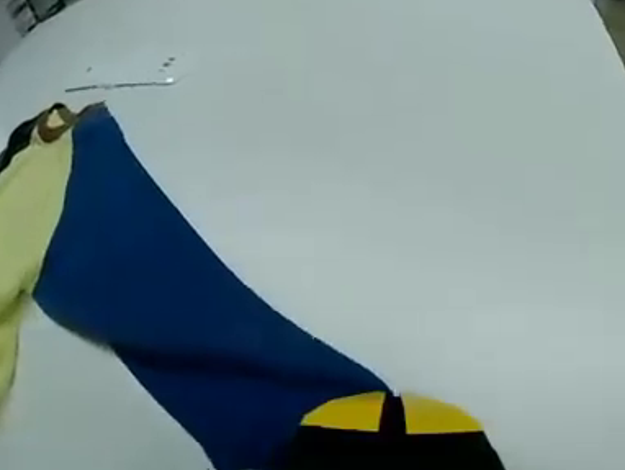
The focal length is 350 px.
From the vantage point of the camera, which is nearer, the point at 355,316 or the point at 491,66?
the point at 355,316

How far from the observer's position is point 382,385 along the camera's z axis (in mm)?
135

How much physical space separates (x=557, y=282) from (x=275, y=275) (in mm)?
149

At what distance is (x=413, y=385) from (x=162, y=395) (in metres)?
0.12

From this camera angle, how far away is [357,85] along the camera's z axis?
0.803 ft

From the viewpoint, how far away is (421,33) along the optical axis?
0.27 metres

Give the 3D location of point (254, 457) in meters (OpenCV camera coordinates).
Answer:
(-0.030, 0.094, 0.125)

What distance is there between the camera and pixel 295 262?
7.16 inches

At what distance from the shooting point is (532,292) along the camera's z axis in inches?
5.76

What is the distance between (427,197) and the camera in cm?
18.5

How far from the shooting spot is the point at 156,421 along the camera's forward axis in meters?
0.15

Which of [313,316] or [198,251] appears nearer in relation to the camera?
[313,316]

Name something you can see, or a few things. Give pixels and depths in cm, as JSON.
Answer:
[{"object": "broad white counter", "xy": [465, 141], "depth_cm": 20.0}, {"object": "garment", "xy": [154, 305], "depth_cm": 17.3}, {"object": "thin pale strip", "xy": [121, 81], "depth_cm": 34.1}]

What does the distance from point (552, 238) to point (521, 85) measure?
14.1cm

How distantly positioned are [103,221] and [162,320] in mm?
103

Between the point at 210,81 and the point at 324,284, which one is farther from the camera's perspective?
the point at 210,81

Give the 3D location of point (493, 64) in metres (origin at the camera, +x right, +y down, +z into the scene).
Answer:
(0.146, -0.147, 0.237)

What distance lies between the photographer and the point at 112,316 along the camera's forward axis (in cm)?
17.5
